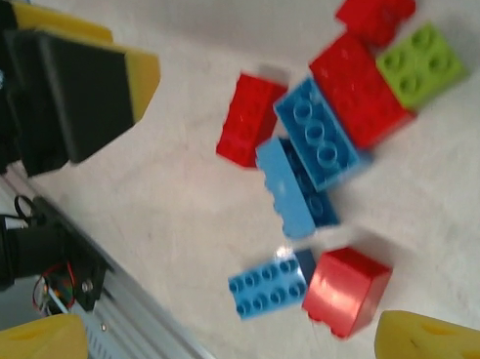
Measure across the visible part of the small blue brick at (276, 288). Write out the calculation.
Real span ~ 3.1 cm
Endpoints: (268, 261), (282, 307)
Span in pixels = sqrt((282 - 268)**2 + (307 - 261)**2) = 48 px
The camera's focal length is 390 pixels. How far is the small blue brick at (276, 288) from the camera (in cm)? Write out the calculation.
Distance = focal length * real span / span in pixels = 390 * 3.1 / 48 = 25.2 cm
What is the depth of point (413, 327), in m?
0.08
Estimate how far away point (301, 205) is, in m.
0.23
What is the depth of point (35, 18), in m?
0.23
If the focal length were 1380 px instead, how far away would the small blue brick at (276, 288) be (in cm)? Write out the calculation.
Distance = focal length * real span / span in pixels = 1380 * 3.1 / 48 = 89.1 cm
